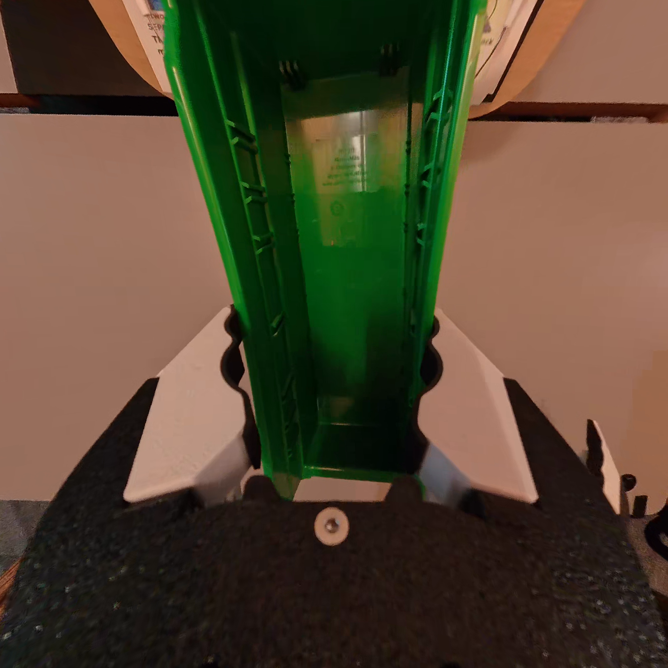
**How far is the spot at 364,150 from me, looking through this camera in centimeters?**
16.7

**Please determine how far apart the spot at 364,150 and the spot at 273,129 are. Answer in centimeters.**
5.3

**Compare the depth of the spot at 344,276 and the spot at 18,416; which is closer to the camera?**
spot at 344,276

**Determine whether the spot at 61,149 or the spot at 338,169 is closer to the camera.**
spot at 338,169

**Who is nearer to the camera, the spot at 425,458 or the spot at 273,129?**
spot at 425,458

